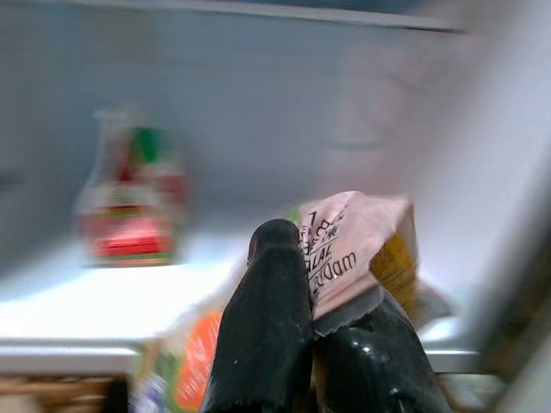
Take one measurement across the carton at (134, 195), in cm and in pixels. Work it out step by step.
True size ≈ 11.5 cm
Opposite edges: (118, 267), (150, 127)
Apparent size = √((150 - 118)² + (267 - 127)²) = 144 px
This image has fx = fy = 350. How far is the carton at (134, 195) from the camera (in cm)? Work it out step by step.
Distance from the camera = focal length · true size / apparent size = 350 · 11.5 / 144 = 28.0 cm
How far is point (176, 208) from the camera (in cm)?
27.9
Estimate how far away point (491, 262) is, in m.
0.23
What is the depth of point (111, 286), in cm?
26.5
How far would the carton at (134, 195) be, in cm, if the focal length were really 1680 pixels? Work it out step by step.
Distance from the camera = focal length · true size / apparent size = 1680 · 11.5 / 144 = 134.2 cm
